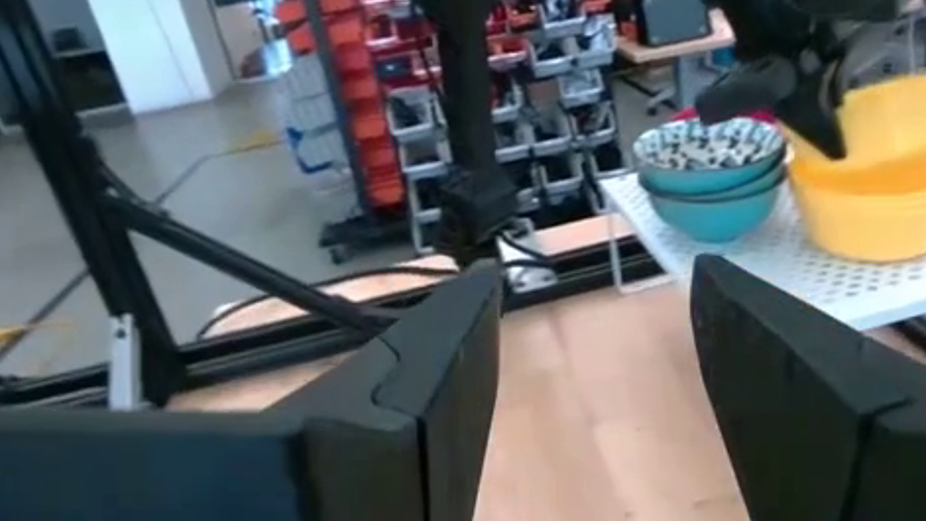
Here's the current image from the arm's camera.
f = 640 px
Question: In the tool frame, what's the up-or-down component of the offset to the white perforated rack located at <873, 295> from the tool axis?
Answer: Down: 17.2 cm

Question: How far ahead, along the approach direction, is the yellow bowl located at <891, 113> from the gripper fingers?
Answer: 32.7 cm

Question: Question for the scene: gripper goes 58 cm ahead in its facing direction — is the white perforated rack still beyond it? True or false?
Answer: False

Question: Left or right of the claw is the white perforated rack?
Answer: Right

Question: Tell me if the yellow bowl located at <891, 113> is further right than the fingers. True or false?
Answer: True

